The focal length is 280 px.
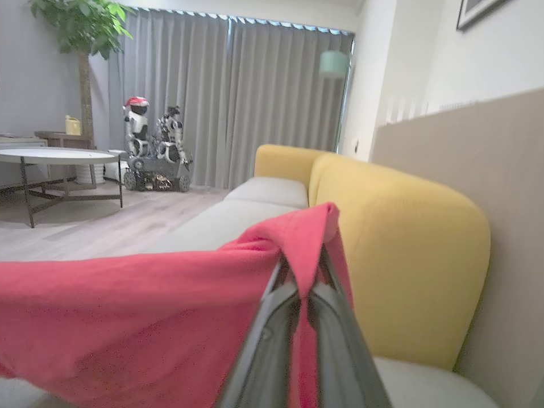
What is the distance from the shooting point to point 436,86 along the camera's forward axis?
5.036 feet

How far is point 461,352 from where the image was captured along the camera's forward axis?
568 mm

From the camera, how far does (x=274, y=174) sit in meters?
2.95

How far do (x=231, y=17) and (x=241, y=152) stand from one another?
158.4cm

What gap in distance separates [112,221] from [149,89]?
2.30 metres

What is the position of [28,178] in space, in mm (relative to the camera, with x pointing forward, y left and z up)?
(2497, 2007, 209)

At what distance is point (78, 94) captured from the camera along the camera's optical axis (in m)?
3.33

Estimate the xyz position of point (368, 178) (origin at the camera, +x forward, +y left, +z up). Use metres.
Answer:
(0.710, -0.248, 0.067)

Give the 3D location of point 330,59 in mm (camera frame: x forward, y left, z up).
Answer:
(2953, -608, 1483)

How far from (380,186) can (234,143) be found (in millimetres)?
3380

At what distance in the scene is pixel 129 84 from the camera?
383.4 cm

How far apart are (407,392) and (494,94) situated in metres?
1.12

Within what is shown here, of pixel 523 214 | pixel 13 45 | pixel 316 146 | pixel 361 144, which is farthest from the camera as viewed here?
pixel 316 146

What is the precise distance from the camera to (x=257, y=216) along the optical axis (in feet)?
4.39

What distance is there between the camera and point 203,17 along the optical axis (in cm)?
360.1

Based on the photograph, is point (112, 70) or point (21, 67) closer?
point (21, 67)

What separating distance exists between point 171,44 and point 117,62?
732 mm

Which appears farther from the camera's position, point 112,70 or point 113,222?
point 112,70

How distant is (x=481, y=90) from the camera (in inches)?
42.96

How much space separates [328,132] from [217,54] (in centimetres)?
165.4

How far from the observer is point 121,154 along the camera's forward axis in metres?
3.46

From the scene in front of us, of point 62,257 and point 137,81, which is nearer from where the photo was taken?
point 62,257

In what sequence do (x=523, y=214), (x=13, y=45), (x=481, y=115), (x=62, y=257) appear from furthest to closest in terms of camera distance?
(x=13, y=45)
(x=62, y=257)
(x=481, y=115)
(x=523, y=214)
